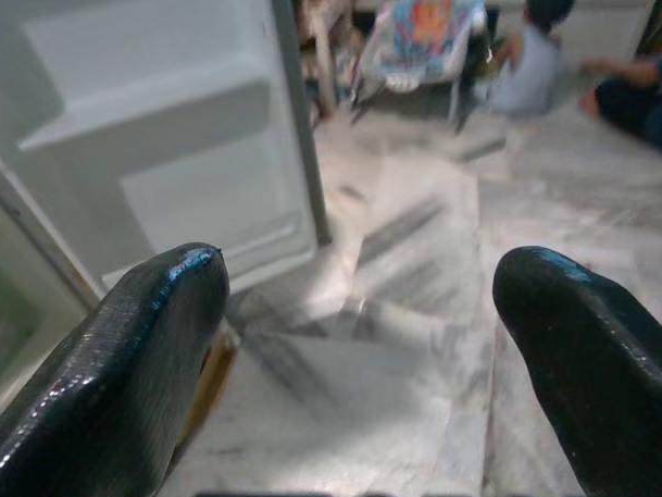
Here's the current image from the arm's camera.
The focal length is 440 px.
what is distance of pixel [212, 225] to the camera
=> 729 millimeters
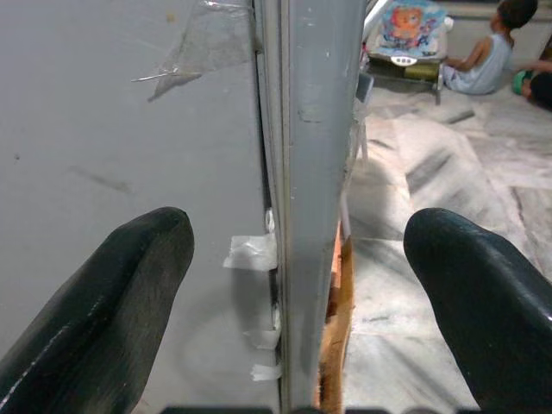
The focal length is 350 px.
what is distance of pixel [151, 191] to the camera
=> 188 millimeters
